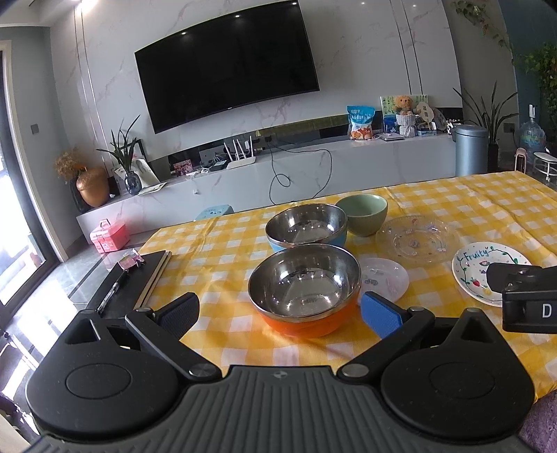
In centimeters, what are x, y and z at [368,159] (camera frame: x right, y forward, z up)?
(54.6, 150.5, 46.0)

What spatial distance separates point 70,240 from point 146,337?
2.507m

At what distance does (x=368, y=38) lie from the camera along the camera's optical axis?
1.281 meters

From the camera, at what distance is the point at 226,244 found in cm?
53.4

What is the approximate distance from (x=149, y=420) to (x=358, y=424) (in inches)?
1.73

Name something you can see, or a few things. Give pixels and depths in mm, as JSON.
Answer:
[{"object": "orange-sided steel bowl", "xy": [304, 291], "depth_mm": 305}]

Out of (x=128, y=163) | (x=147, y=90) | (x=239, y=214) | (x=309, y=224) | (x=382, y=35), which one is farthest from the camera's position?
(x=128, y=163)

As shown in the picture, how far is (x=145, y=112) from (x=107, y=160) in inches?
21.75

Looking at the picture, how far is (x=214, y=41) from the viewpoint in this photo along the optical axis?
1.272 metres

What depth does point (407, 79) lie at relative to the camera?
140.8 centimetres

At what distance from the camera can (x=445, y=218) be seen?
439mm

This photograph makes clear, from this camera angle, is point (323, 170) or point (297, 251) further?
point (323, 170)

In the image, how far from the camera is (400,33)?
1227 millimetres

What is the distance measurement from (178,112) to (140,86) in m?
0.404

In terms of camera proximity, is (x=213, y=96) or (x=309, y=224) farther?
(x=213, y=96)

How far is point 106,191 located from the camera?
1.761 m

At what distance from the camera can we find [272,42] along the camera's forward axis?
1.282 m

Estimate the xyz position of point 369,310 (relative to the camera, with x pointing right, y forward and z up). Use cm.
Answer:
(4.7, 12.7, -4.1)
